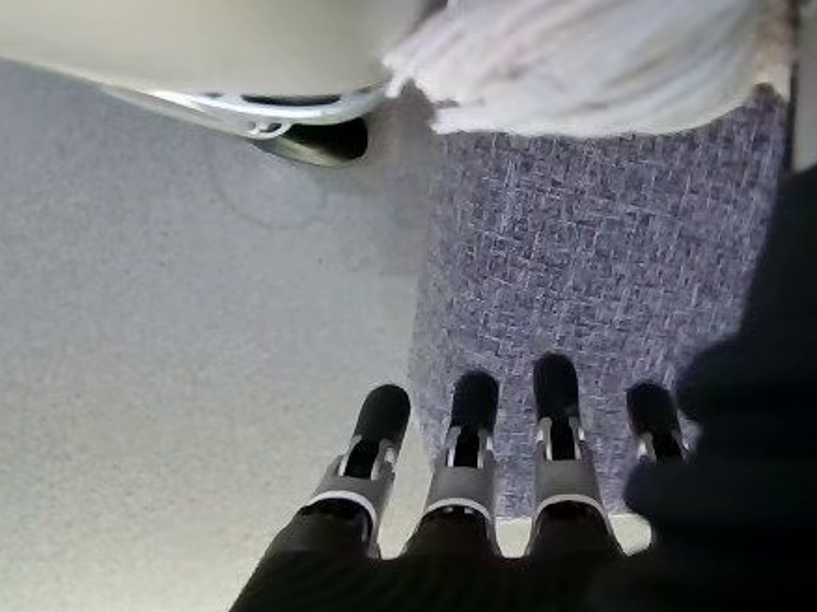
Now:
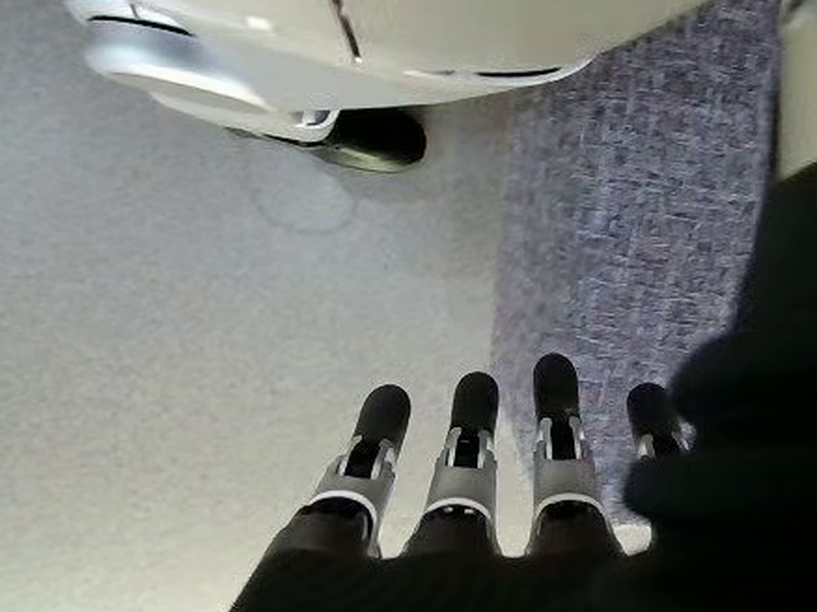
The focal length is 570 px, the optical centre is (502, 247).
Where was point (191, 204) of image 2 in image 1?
[117, 184]
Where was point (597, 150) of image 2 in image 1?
[506, 155]
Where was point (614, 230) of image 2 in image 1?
[518, 233]
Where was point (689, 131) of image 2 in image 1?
[591, 144]
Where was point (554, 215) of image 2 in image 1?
[466, 216]
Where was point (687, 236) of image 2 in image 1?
[587, 242]
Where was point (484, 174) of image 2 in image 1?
[425, 174]
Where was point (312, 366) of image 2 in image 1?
[238, 357]
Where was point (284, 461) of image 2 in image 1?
[203, 453]
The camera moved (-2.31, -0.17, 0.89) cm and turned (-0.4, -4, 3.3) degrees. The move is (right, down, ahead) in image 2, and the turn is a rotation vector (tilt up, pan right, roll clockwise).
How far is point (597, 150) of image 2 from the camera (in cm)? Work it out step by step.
In image 1: (506, 155)
Lens distortion: small
With the camera's turn undone = (506, 155) rotated by (0.4, 4, -3.3) degrees = (540, 149)
Parallax in x = 540 - 597 = -57 px
Pixels from centre = 540 - 502 = 38 px
Depth = (focal length × move right - pixels from centre × move ahead) / parallax = (570 × (-2.31) - 38 × 0.89) / (-57) = (-1316.7 - 33.82) / (-57) = -1350.52 / (-57) = 23.7 cm
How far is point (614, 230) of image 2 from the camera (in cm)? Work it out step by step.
In image 1: (518, 233)
Lens distortion: small
With the camera's turn undone = (518, 233) rotated by (0.4, 4, -3.3) degrees = (557, 227)
Parallax in x = 557 - 614 = -57 px
Pixels from centre = 557 - 502 = 55 px
Depth = (focal length × move right - pixels from centre × move ahead) / parallax = (570 × (-2.31) - 55 × 0.89) / (-57) = (-1316.7 - 48.95) / (-57) = -1365.65 / (-57) = 24.0 cm
